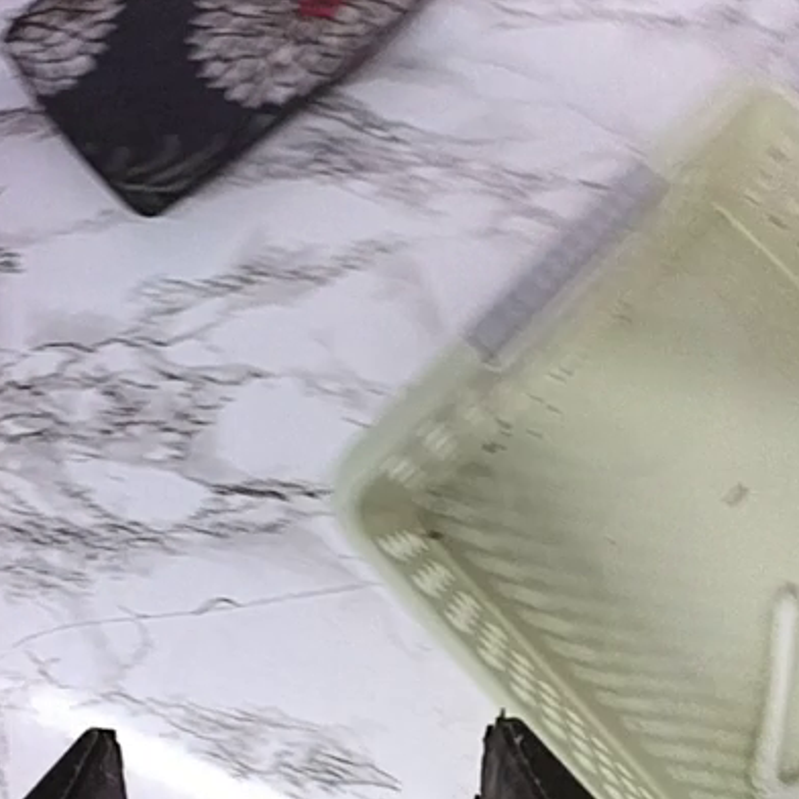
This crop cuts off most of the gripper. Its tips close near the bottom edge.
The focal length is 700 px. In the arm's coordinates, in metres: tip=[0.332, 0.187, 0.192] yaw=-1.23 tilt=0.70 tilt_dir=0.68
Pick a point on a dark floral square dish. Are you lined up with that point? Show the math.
Dark floral square dish: at (194, 33)
Where the gripper would land if lowered straight down: (424, 625)
Gap right in the image ≈ -0.099 m
Gap up in the image ≈ 0.292 m
Image right, in the arm's axes = (cos(yaw), sin(yaw)) = (cos(-1.23), sin(-1.23)) = (0.334, -0.942)
Image up, in the arm's axes = (-sin(yaw), cos(yaw)) = (0.942, 0.334)
Move = gap right × image right + gap up × image up = -0.099 × (0.334, -0.942) + 0.292 × (0.942, 0.334) = (0.242, 0.191) m
Target = tip + move = (0.332, 0.187) + (0.242, 0.191) = (0.574, 0.378) m
Distance to move = √(0.242² + 0.191²) = 0.308 m
Lined up (within 0.02 m)? 0.308 ≥ 0.02, so no
